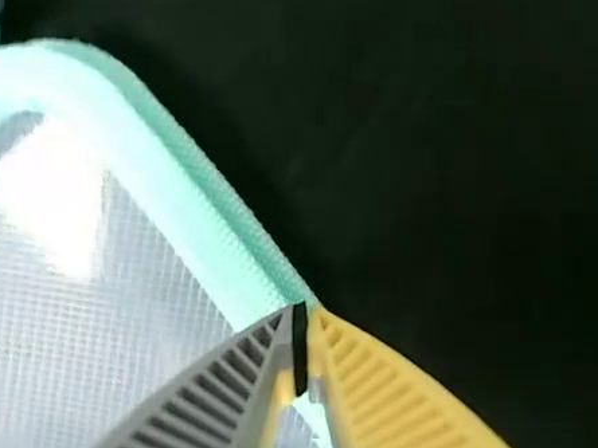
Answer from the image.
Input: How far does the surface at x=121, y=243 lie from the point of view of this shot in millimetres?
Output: 132
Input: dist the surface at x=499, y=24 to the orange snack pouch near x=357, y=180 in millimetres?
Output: not in this picture
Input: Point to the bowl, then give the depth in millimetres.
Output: no bowl visible
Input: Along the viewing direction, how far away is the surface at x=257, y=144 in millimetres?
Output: 130
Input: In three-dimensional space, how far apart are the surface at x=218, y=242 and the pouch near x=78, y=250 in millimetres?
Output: 33
